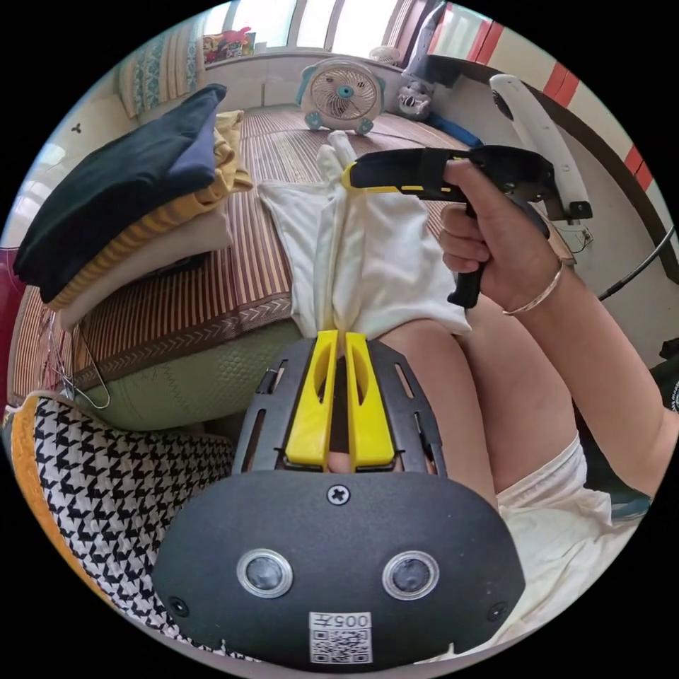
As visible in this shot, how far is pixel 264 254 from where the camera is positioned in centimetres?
23.6

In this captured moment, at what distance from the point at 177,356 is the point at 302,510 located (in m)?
0.242

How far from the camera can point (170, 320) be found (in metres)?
0.201

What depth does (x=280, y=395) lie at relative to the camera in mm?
80

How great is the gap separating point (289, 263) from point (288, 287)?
0.122ft

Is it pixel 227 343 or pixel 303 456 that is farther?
pixel 227 343

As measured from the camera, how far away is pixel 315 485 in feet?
0.159

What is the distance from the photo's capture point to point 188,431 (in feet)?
1.046

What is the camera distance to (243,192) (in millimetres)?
269

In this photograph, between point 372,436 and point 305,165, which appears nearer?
point 372,436

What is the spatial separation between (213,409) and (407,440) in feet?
0.824

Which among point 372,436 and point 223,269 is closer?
point 372,436

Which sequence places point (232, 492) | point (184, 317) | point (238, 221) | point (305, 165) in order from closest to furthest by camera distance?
point (232, 492)
point (184, 317)
point (238, 221)
point (305, 165)

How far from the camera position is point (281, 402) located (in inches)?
3.07

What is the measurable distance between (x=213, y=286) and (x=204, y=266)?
0.044 m

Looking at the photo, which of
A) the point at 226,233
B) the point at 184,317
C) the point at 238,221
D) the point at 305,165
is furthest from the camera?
the point at 305,165

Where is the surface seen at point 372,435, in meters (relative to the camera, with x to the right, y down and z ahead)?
(0.012, 0.034, 0.069)

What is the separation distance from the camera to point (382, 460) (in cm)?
6.2

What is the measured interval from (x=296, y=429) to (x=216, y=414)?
0.228 m

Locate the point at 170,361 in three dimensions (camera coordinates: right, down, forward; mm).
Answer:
(-209, 22, 188)

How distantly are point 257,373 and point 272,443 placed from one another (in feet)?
0.583

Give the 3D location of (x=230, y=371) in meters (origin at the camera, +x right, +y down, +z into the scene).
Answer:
(-0.131, 0.033, 0.214)

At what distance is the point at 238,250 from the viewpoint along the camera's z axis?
233mm
